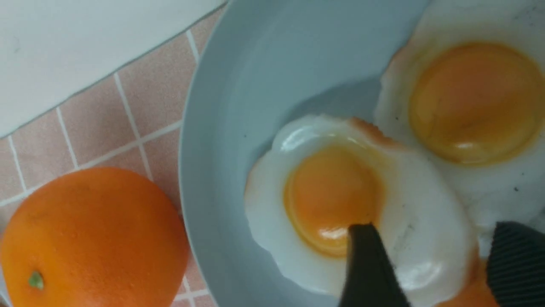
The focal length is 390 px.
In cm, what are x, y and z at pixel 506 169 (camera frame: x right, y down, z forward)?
(7.2, 0.3, 12.3)

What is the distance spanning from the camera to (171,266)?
16.6cm

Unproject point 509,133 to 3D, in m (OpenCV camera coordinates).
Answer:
(0.070, -0.008, 0.119)

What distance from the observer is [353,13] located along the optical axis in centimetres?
14.0

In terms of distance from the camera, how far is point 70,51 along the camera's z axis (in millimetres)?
169

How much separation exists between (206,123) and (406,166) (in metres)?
0.080

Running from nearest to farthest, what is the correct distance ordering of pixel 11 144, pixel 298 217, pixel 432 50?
1. pixel 432 50
2. pixel 298 217
3. pixel 11 144

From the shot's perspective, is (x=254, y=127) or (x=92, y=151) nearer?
(x=254, y=127)

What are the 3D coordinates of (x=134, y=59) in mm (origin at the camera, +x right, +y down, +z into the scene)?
(-72, -50, 192)

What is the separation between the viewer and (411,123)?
0.131m

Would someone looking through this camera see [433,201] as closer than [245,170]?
Yes

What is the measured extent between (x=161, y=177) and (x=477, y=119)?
0.141m

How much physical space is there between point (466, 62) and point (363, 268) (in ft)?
0.247

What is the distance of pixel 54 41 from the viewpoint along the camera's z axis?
160mm

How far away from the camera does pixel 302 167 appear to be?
150 mm

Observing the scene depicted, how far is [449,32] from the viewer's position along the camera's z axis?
0.409 feet

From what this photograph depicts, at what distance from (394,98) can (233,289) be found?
102 mm

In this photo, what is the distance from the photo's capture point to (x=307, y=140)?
0.150 m

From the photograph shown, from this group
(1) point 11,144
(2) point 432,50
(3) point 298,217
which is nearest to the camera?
(2) point 432,50

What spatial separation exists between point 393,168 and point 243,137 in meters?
0.064

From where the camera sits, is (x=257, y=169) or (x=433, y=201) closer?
(x=433, y=201)

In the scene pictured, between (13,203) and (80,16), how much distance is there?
0.516 ft

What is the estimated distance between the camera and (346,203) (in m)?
0.139
